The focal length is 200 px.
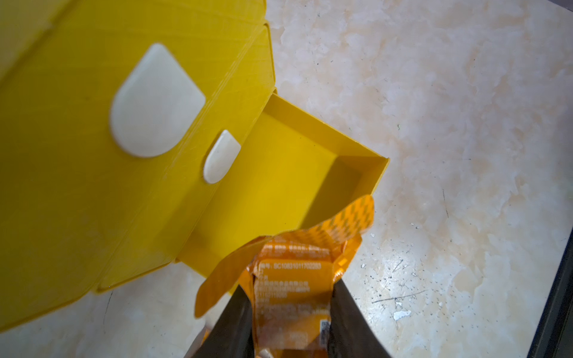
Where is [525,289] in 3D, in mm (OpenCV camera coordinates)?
(283, 133, 238)

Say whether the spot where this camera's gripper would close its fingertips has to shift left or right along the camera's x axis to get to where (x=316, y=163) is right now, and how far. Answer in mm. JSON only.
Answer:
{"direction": "right", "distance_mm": 36}

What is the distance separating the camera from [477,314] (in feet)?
0.766

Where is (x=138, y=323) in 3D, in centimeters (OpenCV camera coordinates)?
(-17.7, 16.7, 23.4)

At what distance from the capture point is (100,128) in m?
0.069

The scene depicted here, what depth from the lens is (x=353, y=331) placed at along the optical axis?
2.42 inches

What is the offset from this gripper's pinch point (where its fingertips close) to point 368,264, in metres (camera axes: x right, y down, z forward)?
(0.097, 0.056, 0.150)

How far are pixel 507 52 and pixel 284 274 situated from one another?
45.3 centimetres

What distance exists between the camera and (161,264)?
6.13 inches

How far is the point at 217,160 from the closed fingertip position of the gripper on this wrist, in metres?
0.095

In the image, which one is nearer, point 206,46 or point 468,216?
point 206,46

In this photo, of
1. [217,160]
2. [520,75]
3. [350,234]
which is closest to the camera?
[350,234]

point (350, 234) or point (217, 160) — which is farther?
point (217, 160)

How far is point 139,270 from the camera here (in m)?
0.133

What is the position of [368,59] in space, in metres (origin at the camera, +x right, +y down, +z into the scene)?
(0.118, -0.156, 0.299)

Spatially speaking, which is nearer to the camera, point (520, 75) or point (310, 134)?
point (310, 134)

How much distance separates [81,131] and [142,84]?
2.4 centimetres

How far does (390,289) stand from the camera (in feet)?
0.786

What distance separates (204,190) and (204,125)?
0.062 meters

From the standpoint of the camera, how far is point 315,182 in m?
0.262

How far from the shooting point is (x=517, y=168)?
0.266 metres

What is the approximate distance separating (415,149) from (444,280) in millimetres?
155

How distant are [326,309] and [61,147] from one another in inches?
3.99

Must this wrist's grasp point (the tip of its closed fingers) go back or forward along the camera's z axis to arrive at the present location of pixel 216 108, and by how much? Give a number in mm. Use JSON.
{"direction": "forward", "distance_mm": 30}

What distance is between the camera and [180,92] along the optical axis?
0.086 meters

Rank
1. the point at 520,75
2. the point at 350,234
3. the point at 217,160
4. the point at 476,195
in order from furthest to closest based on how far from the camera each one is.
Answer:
the point at 520,75, the point at 476,195, the point at 217,160, the point at 350,234

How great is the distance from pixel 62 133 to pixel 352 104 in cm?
28.7
